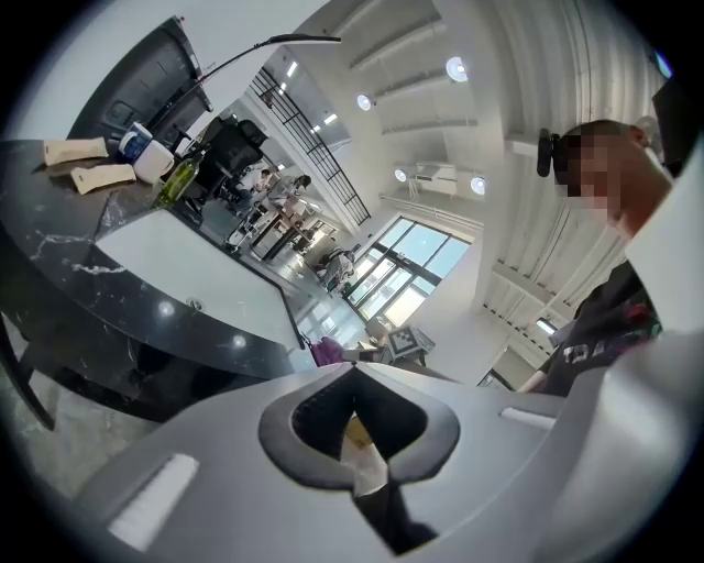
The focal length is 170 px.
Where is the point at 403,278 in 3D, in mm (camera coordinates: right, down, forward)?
(1552, -61, 4856)

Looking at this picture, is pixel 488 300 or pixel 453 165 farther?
pixel 453 165

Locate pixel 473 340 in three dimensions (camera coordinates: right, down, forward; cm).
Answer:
(258.0, 126.3, 293.9)

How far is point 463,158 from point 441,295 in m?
3.660

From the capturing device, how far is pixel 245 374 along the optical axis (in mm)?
177

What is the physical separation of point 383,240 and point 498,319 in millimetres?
4445

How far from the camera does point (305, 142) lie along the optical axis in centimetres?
425.8

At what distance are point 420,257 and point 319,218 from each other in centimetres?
391.4

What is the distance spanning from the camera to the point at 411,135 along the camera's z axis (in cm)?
391.1

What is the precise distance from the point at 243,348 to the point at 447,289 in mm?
4393

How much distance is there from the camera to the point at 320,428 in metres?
0.069

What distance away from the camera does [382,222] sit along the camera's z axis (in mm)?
6075

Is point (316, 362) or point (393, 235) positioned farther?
point (393, 235)

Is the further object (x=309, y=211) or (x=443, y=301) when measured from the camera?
(x=309, y=211)

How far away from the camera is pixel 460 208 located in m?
4.098

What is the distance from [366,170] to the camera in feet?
17.630

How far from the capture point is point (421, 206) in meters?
4.986
